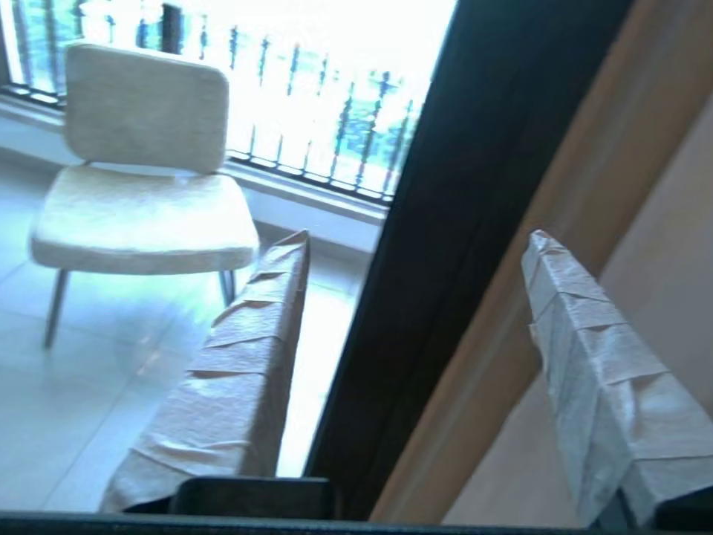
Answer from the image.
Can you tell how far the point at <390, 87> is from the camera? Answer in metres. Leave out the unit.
1.96
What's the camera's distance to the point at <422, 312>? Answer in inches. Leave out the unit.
22
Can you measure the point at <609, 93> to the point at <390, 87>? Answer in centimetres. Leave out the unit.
168
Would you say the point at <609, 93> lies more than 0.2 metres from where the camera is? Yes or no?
yes
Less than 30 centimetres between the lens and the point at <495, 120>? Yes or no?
no
